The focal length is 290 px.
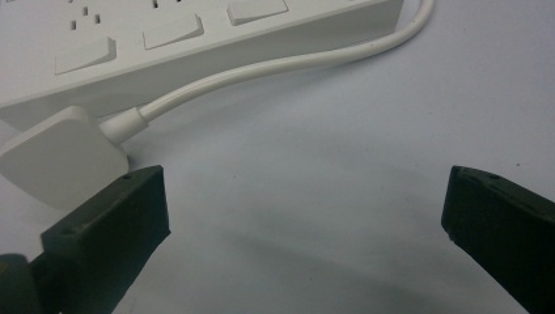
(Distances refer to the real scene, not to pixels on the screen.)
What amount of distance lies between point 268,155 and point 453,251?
0.087m

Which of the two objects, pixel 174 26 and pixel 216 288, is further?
pixel 174 26

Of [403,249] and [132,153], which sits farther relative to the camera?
[132,153]

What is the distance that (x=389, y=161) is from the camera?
130 millimetres

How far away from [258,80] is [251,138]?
3.6cm

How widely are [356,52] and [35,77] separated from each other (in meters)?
0.159

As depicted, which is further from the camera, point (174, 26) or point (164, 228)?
point (174, 26)

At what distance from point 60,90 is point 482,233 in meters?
0.174

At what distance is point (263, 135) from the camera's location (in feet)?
0.462

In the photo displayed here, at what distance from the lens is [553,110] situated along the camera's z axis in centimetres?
13.6

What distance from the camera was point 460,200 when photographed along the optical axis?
81mm

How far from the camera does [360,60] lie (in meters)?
0.156

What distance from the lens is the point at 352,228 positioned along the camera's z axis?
0.119 metres

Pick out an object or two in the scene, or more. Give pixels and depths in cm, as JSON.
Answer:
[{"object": "strip", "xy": [196, 46], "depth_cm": 13.7}]

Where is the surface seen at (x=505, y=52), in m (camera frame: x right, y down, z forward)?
(0.123, -0.056, 0.152)

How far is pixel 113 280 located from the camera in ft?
0.214

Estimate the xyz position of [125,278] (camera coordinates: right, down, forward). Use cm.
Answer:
(-3.7, 3.0, 6.9)

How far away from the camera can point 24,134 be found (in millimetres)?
111
